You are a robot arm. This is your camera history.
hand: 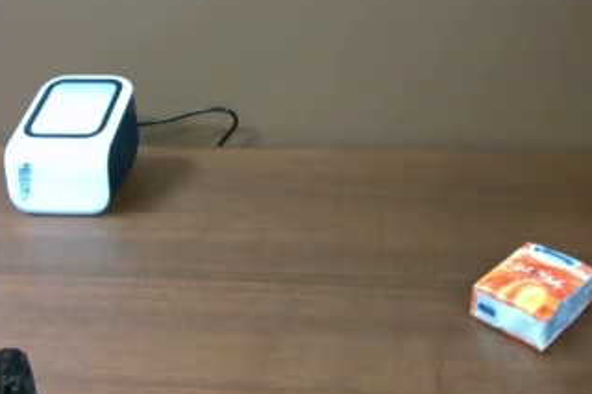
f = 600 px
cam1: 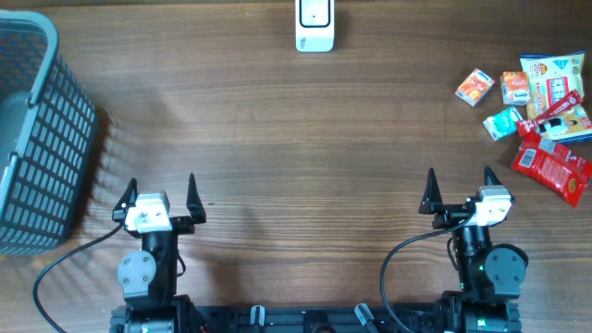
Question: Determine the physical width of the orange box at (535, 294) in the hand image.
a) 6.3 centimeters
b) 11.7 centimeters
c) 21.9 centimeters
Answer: a

